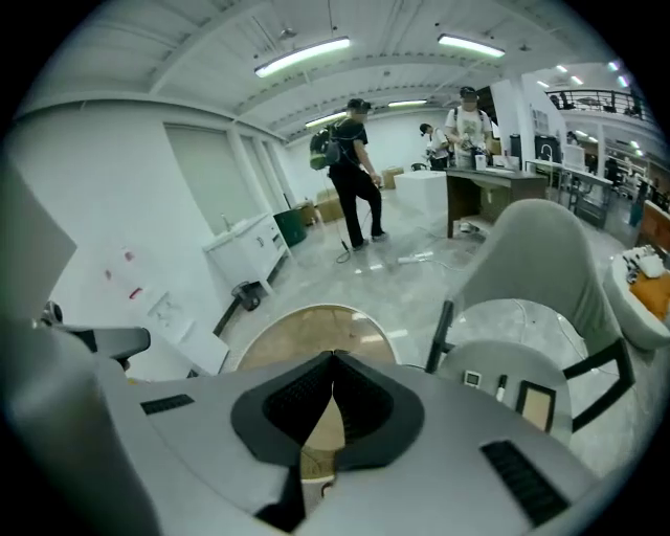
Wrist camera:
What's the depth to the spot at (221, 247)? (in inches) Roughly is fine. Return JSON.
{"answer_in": 58}
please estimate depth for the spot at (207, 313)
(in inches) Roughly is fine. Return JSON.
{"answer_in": 54}
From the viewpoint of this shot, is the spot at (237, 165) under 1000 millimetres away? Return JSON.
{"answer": false}
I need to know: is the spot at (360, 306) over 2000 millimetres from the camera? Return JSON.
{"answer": false}
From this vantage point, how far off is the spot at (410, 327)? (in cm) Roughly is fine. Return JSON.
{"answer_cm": 93}
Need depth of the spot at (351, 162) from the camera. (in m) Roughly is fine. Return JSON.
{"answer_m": 1.40}
